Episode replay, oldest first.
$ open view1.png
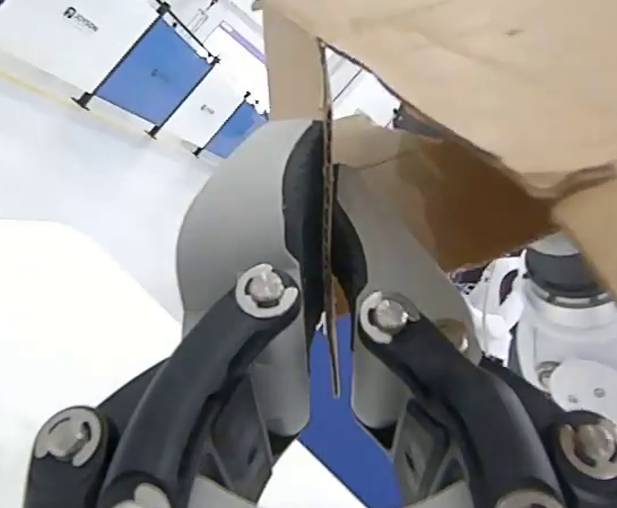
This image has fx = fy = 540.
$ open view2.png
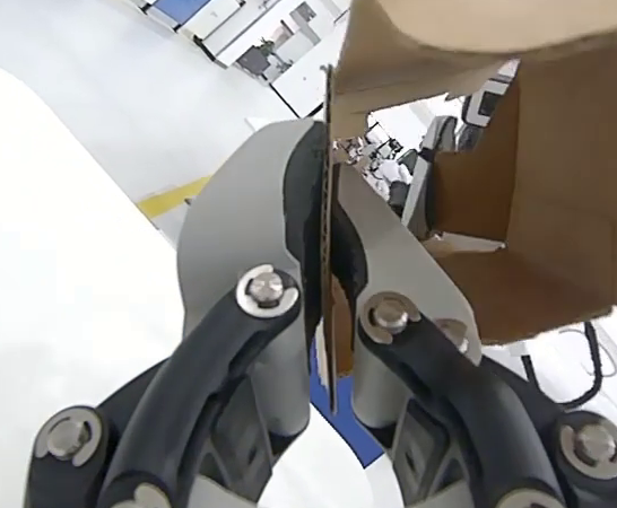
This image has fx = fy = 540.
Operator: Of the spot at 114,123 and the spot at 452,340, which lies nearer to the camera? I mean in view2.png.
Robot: the spot at 452,340
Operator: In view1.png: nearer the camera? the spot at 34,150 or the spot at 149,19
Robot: the spot at 34,150
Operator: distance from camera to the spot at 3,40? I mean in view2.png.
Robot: 2.51 m
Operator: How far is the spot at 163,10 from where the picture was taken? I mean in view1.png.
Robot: 4.49 m
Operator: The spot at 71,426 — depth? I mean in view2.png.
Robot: 0.08 m
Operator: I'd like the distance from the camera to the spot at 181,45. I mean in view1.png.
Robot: 4.93 m
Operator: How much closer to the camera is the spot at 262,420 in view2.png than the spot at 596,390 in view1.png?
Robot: 0.28 m
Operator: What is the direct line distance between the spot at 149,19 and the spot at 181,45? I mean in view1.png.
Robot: 0.53 m
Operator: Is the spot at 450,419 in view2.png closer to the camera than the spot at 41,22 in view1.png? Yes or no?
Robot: yes
